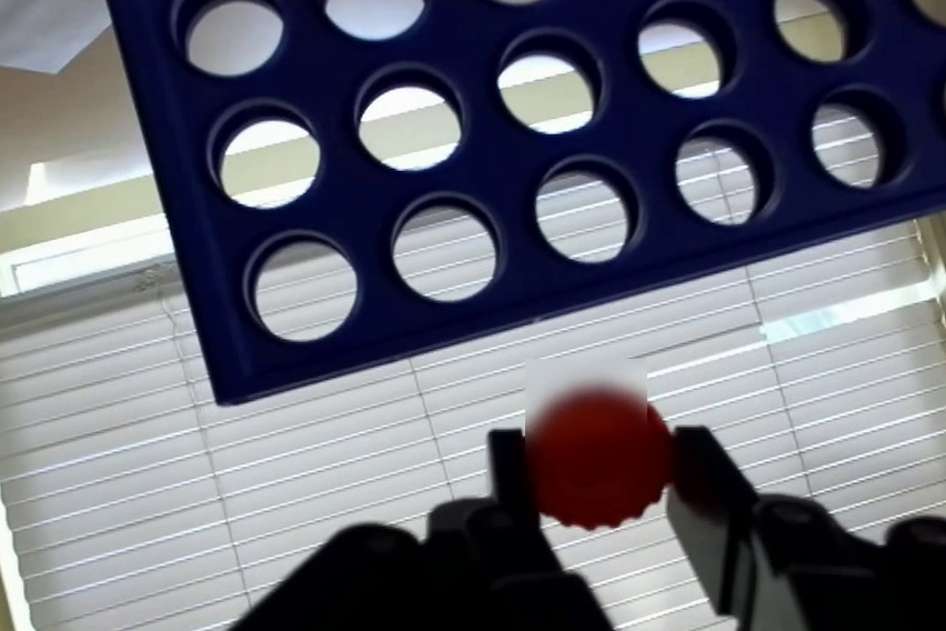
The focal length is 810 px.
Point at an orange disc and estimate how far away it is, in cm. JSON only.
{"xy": [599, 458], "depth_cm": 15.3}
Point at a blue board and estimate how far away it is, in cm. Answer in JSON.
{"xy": [494, 170], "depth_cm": 19.0}
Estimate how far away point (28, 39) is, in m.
0.444
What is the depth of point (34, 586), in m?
0.687
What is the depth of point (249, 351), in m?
0.184
